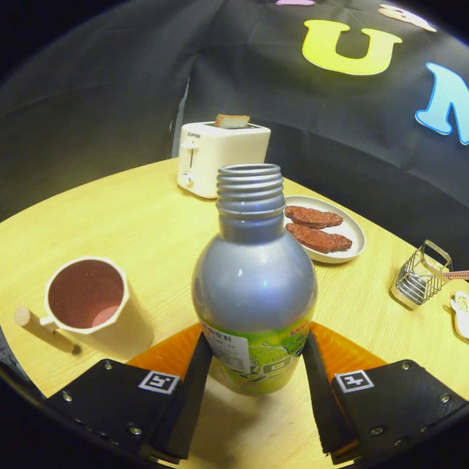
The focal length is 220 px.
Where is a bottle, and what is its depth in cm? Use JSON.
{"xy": [253, 272], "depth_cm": 8.1}
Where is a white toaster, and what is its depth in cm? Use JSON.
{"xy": [215, 147], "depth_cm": 35.7}
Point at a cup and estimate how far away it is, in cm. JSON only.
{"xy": [91, 304], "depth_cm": 16.8}
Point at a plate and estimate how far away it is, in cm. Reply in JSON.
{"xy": [347, 228], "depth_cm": 39.7}
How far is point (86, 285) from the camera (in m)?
0.155
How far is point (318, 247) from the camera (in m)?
0.329
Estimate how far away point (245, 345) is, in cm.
8.9
